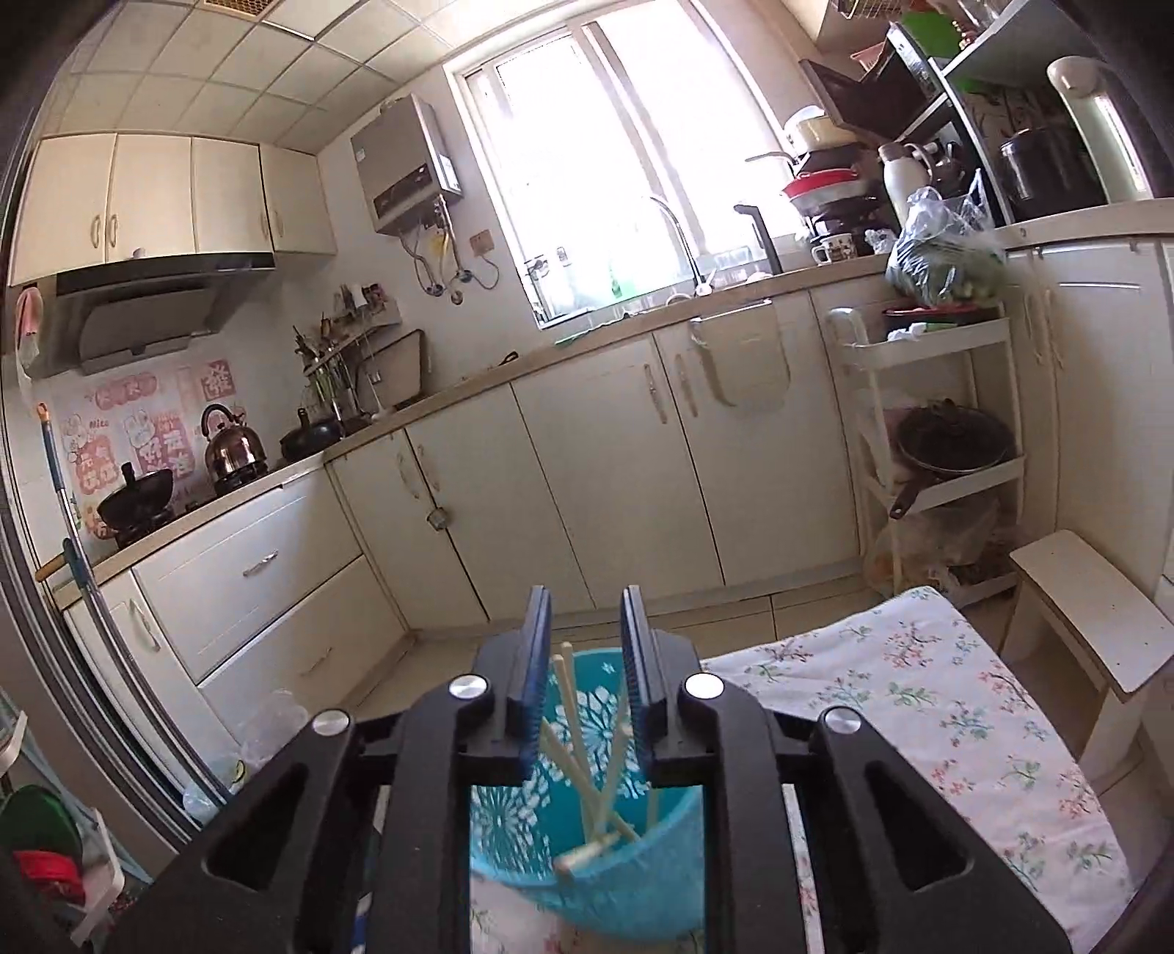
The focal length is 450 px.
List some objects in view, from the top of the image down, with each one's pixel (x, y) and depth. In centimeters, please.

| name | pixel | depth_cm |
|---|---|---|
| gray water heater | [403, 164] | 125.6 |
| black frying pan | [943, 439] | 71.6 |
| metal kettle | [234, 448] | 117.1 |
| clear plastic bag | [933, 541] | 71.1 |
| clear plastic bag | [280, 718] | 73.2 |

